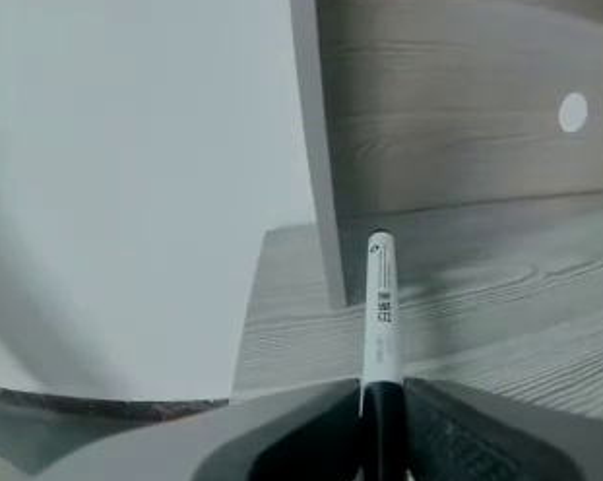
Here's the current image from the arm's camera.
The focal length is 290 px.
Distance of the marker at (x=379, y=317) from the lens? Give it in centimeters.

From the look of it, the marker at (x=379, y=317) is 13.5 cm from the camera.

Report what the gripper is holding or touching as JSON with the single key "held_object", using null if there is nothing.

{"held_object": "white and black marker"}

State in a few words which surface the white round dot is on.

On the wood-grain panel

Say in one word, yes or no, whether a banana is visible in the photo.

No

